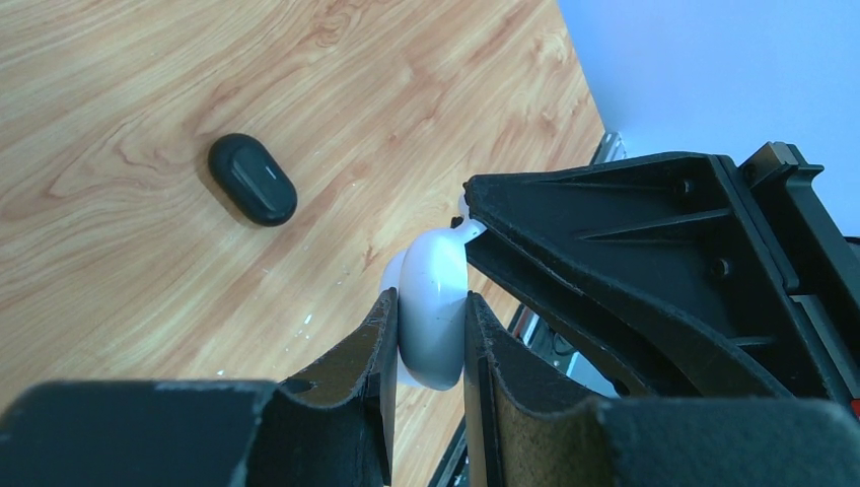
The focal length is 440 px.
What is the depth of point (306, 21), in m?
0.339
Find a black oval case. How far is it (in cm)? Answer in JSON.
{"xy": [253, 180], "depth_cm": 28.3}
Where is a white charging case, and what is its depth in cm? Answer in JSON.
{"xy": [434, 304], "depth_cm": 13.2}
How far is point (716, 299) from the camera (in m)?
0.133
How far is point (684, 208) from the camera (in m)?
0.147
